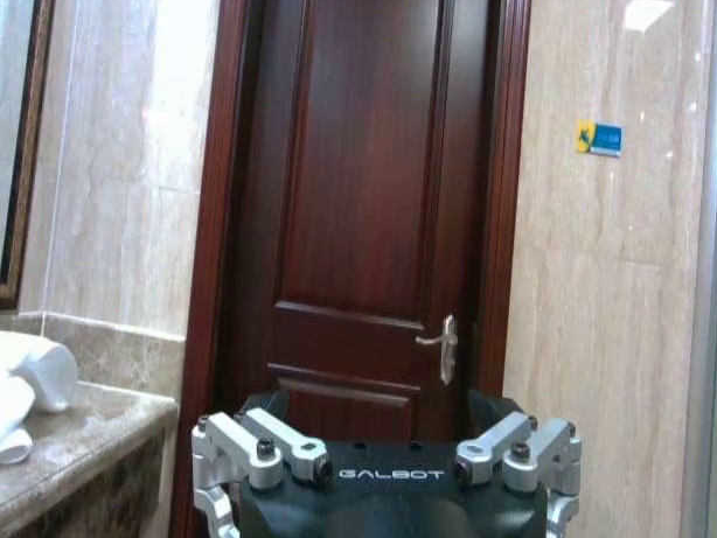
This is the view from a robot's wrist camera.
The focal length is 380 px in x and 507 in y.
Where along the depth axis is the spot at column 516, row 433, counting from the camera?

Roughly 14.5cm.

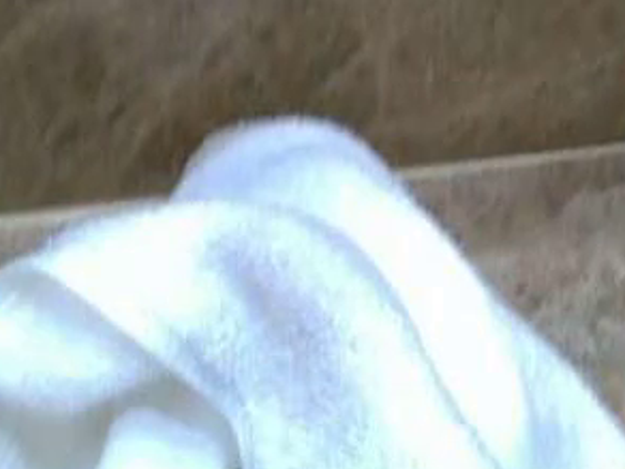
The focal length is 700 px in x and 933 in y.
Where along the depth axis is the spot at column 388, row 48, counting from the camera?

Roughly 31.3cm.

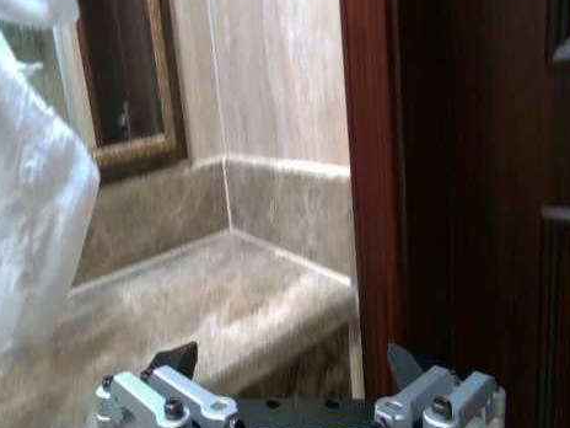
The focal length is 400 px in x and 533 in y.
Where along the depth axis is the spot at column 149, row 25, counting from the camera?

Roughly 71.7cm.

